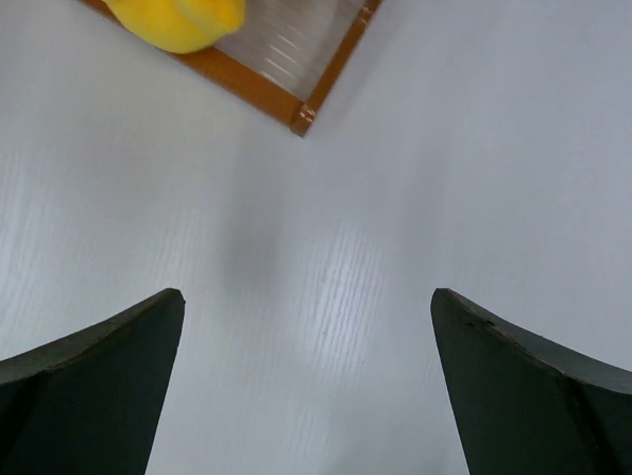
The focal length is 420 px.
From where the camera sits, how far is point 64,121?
291mm

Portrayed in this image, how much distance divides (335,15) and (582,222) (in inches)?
10.65

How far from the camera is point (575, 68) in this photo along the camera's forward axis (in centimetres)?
35.5

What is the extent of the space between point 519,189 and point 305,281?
0.196 metres

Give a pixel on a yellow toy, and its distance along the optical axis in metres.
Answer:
[174,7], 0.223 metres

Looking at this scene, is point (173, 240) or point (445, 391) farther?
point (445, 391)

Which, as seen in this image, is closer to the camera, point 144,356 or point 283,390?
point 144,356

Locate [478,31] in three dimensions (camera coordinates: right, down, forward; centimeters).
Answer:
(13.4, -17.0, 34.0)

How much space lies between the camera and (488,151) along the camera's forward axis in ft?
1.123

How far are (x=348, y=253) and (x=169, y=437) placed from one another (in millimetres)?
192

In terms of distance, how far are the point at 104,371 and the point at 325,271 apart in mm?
236

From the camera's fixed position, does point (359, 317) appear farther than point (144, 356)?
Yes

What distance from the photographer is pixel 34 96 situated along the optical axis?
0.288 meters

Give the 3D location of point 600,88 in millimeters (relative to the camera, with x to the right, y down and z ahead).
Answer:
(249, -130, 359)

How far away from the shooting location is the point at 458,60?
1.108ft

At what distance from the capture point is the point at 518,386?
0.087m

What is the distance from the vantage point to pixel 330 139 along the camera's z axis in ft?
1.053

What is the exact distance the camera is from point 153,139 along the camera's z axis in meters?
0.300
